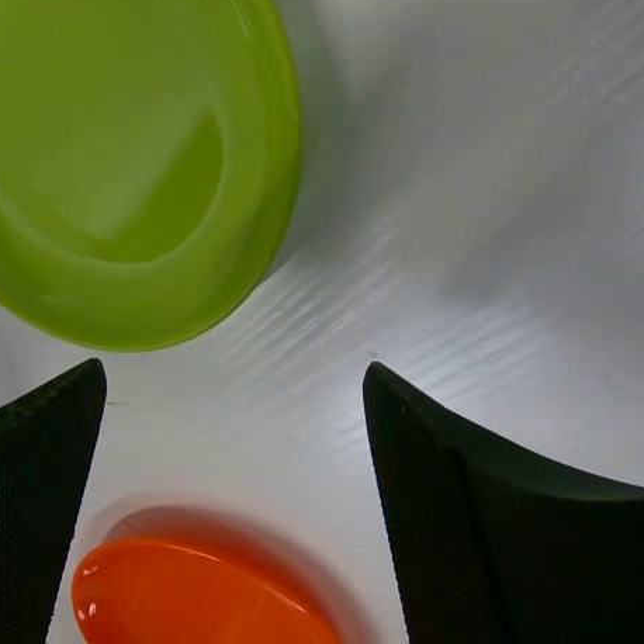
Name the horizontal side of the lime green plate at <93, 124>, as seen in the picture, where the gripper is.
right

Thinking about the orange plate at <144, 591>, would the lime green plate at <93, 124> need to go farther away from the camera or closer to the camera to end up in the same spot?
farther

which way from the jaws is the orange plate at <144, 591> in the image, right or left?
left

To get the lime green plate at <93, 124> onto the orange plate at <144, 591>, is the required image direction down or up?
down

